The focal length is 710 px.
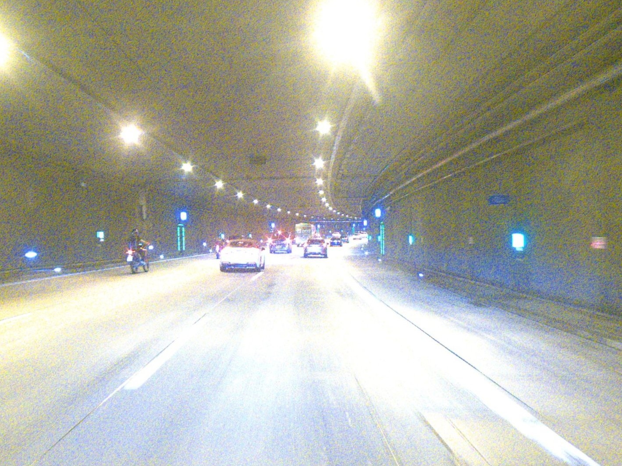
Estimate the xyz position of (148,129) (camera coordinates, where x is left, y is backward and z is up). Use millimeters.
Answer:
(5525, -24038, 3355)

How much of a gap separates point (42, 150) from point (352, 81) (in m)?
15.1

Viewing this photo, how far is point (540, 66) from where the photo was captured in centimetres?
1413

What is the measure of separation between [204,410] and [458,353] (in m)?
4.55

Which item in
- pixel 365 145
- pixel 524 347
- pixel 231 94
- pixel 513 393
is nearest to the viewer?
pixel 513 393

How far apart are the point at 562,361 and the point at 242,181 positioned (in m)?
38.6

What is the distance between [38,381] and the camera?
7249mm

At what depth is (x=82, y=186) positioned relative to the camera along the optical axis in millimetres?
32932

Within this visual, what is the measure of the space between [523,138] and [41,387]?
13.7 metres

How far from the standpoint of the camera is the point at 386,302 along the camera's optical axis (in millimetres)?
16892

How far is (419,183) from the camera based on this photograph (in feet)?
109

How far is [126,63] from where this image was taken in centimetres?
1498

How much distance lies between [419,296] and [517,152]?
173 inches

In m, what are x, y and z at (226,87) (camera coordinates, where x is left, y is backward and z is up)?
(2.11, -17.67, 3.47)

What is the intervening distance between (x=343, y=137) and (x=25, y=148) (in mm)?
11902

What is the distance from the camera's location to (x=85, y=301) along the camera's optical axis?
16298mm

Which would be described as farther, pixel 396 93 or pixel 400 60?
pixel 396 93

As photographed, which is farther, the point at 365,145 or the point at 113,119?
the point at 365,145

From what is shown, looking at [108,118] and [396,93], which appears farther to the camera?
[108,118]

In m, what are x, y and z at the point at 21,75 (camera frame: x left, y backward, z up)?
(6.47, -15.73, 3.35)

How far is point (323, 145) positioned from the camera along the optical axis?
2970cm

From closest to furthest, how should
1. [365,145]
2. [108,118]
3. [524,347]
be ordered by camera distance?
[524,347] → [108,118] → [365,145]

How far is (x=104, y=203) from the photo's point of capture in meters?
37.2
